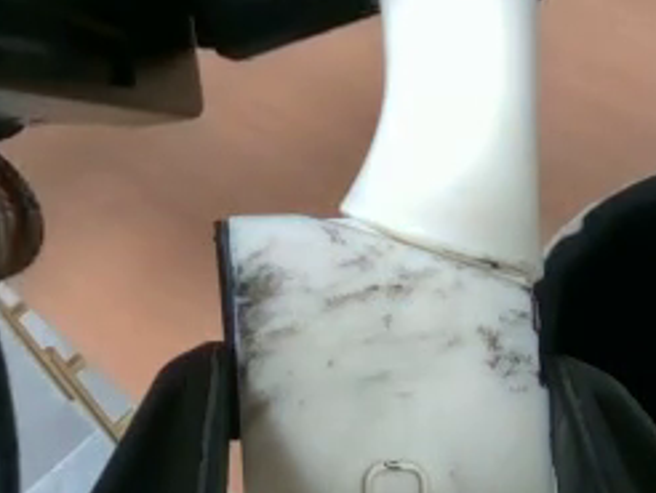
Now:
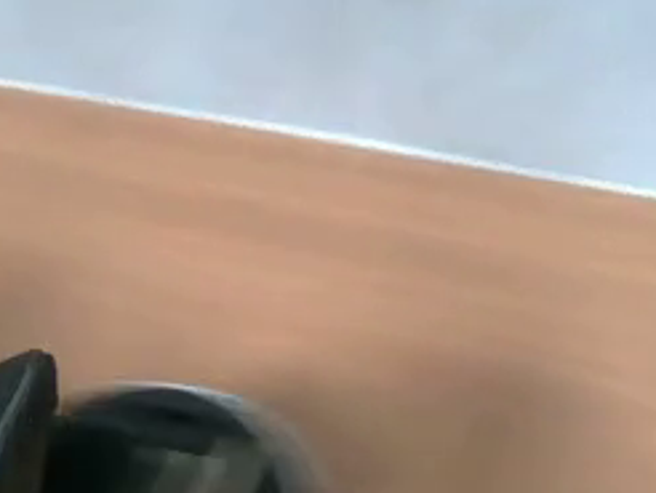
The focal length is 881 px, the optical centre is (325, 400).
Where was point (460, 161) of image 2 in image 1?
out of view
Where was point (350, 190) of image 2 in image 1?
out of view
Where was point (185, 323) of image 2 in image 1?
out of view
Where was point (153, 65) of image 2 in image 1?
out of view
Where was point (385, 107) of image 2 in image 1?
out of view
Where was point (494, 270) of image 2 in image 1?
out of view
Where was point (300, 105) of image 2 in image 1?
out of view
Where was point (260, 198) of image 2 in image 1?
out of view
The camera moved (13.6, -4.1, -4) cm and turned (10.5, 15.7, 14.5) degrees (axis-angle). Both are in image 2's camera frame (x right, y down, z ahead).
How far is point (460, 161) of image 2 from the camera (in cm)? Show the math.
Match in image 1: out of view, so can't triangulate
Estimated depth: about 69.9 cm
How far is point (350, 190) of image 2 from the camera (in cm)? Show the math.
Match in image 1: out of view, so can't triangulate
Estimated depth: about 73.0 cm
